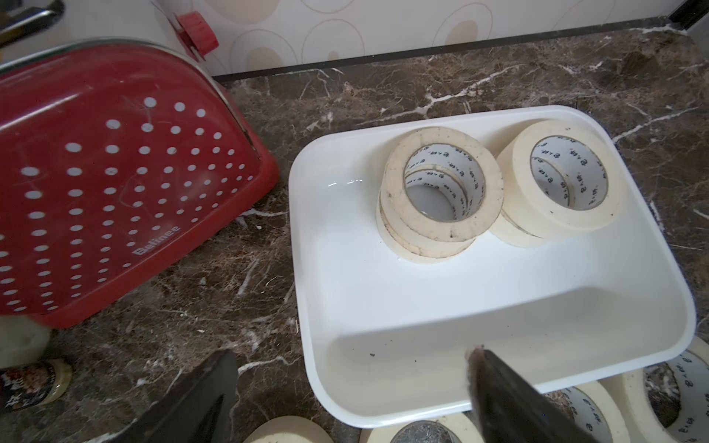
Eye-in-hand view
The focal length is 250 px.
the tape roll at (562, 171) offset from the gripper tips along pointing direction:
0.23 m
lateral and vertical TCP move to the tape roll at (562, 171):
right: 0.25 m; up: 0.00 m
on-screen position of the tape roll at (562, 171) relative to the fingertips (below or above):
above
